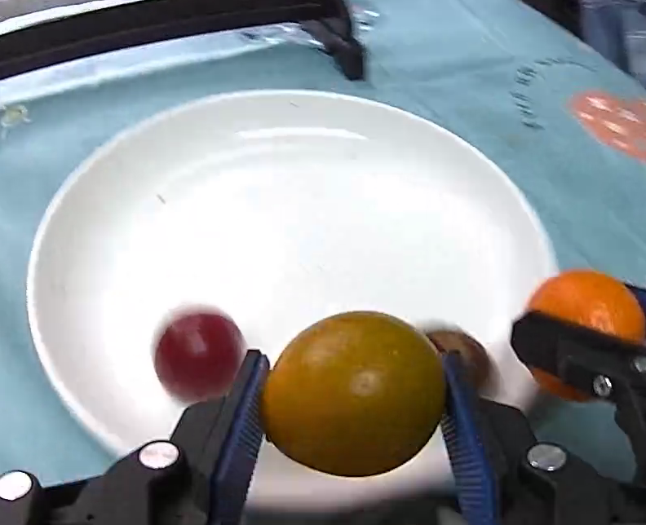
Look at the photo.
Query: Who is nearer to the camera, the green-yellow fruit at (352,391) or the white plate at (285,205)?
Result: The green-yellow fruit, it seems.
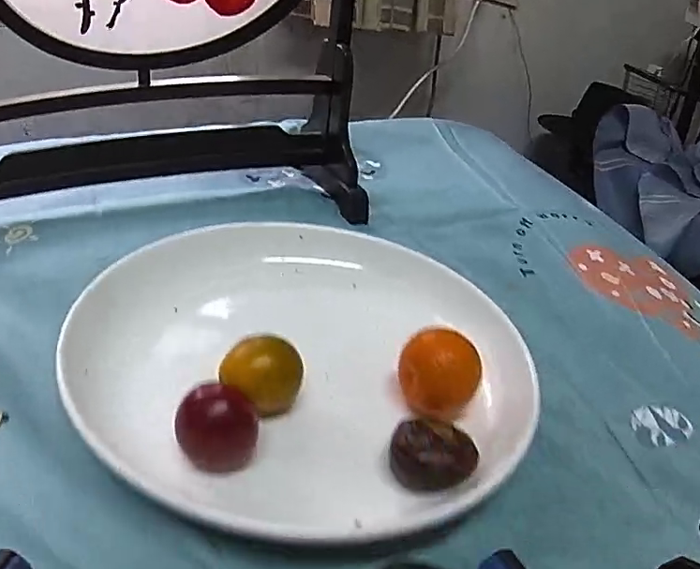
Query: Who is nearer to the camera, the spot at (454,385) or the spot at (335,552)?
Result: The spot at (335,552), it seems.
